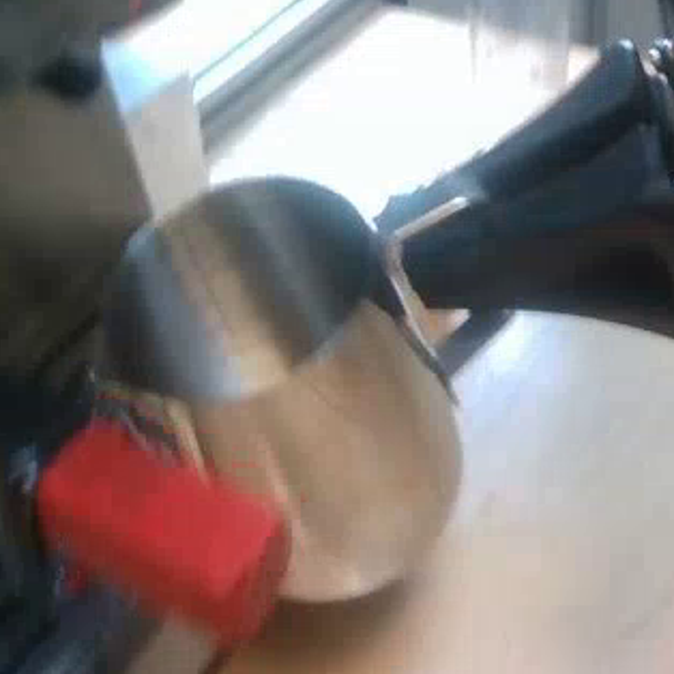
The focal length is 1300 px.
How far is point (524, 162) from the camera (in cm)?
32.8
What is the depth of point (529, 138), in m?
0.329
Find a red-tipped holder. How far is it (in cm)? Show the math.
Position in the image: (194, 546)
Edges: (46, 472), (275, 590)
Apparent size = √((275 − 46)² + (590 − 472)²) = 258 px
Real size ≈ 4.8 cm
Depth = focal length × real size ÷ apparent size = 1300 × 4.8 ÷ 258 = 24.2 cm
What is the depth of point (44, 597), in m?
0.396
